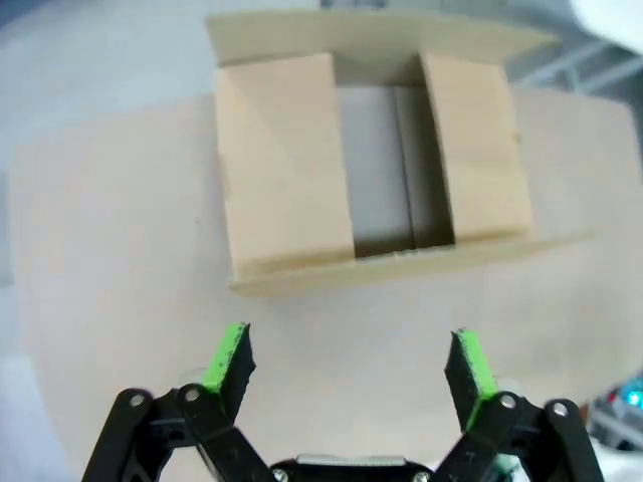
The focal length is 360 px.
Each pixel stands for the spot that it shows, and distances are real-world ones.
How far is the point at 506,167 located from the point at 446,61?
146 mm

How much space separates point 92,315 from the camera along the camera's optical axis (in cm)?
43.4

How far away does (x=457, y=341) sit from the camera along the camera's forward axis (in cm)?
12.6

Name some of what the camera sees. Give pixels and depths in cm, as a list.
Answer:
- box (372,171): 48.1 cm

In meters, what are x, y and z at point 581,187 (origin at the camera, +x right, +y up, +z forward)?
(0.468, 0.107, 0.535)

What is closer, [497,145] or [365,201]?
[497,145]

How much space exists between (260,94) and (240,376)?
304mm

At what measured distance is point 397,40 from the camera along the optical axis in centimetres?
32.8

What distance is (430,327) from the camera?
0.50m

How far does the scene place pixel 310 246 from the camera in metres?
0.36

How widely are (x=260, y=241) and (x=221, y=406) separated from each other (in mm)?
265

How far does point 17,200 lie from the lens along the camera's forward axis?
413 mm

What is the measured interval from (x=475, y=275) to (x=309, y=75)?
360 millimetres

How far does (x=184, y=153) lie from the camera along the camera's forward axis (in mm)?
449

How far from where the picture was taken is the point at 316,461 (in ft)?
0.26

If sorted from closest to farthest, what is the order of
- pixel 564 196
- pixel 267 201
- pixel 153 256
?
1. pixel 267 201
2. pixel 153 256
3. pixel 564 196

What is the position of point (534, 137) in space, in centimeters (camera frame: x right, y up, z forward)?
(35.8, 18.4, 52.1)

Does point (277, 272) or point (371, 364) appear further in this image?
point (371, 364)
